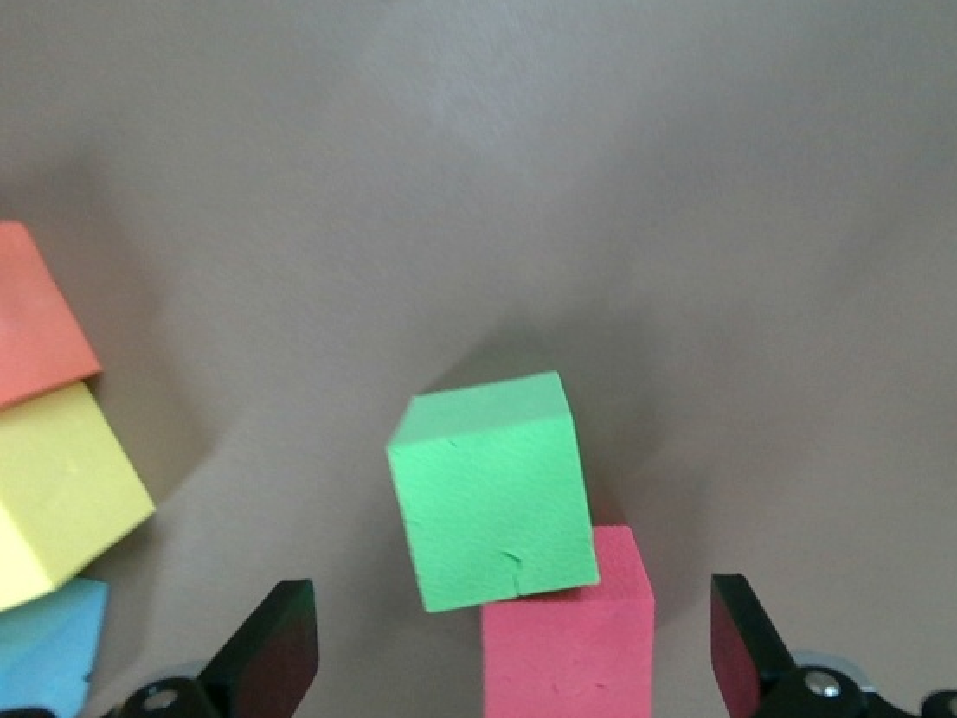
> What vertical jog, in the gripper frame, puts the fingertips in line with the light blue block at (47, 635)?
5.8 centimetres down
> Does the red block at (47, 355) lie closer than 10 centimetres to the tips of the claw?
No
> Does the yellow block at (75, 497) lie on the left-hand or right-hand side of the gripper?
Left
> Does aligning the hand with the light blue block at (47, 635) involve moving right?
No
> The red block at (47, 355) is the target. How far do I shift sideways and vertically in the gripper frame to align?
17.2 centimetres left and 4.7 centimetres up
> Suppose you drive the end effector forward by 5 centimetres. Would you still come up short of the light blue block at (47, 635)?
Yes
